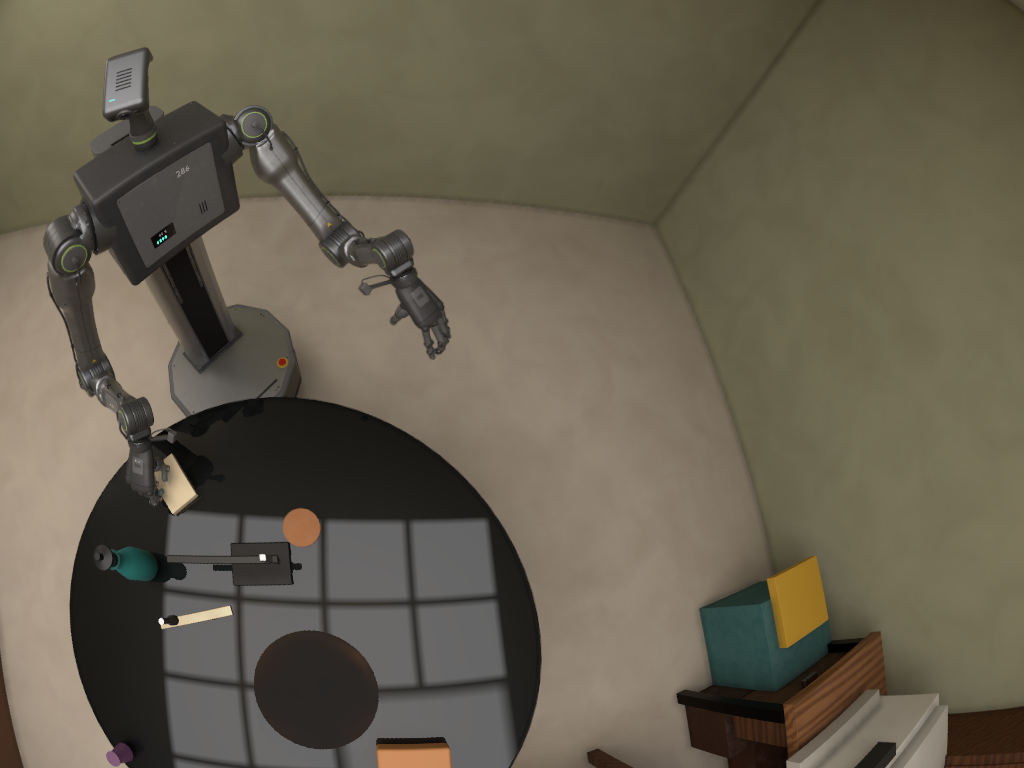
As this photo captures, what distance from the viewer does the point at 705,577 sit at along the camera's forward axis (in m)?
2.070

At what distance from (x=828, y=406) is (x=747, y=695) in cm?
149.0

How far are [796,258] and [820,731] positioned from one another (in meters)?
2.307

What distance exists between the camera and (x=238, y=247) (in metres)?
2.101

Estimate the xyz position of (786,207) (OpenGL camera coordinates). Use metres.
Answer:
(1.553, 0.999, -2.062)

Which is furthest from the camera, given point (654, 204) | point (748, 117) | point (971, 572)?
point (654, 204)

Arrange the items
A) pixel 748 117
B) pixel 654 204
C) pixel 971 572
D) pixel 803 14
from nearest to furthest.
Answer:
pixel 971 572 → pixel 803 14 → pixel 748 117 → pixel 654 204

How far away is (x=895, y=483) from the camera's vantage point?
151.8 cm

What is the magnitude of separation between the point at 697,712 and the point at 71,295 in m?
2.783

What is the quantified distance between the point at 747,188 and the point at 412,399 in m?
2.322

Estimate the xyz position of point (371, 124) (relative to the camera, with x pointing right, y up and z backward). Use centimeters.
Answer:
(-76.0, 140.5, -205.6)

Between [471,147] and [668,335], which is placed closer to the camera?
[471,147]

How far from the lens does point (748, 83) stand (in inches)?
80.08

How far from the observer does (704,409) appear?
256.1 cm

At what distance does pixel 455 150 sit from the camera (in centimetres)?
234.7

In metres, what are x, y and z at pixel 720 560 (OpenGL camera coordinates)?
(1.145, -0.969, -2.140)

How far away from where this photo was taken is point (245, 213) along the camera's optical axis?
220.8cm

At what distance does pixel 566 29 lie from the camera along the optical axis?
171.4cm

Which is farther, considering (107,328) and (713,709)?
(107,328)

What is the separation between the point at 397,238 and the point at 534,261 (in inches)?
73.09

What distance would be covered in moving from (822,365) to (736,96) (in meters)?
1.717

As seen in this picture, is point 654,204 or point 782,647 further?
point 654,204

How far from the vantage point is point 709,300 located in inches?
108.44
